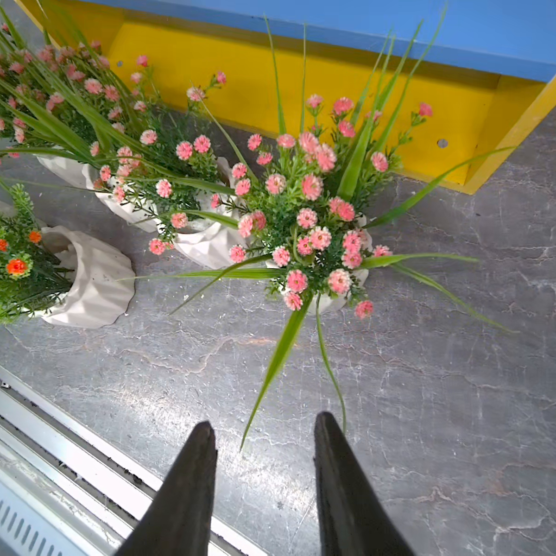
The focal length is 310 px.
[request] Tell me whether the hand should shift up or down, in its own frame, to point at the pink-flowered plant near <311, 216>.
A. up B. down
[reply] A
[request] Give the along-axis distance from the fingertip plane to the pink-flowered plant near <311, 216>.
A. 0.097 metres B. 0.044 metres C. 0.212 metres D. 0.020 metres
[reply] A
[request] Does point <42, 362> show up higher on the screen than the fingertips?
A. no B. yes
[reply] B
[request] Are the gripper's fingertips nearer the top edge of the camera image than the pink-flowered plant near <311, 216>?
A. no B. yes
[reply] A
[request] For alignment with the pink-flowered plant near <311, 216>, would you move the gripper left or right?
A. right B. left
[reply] A
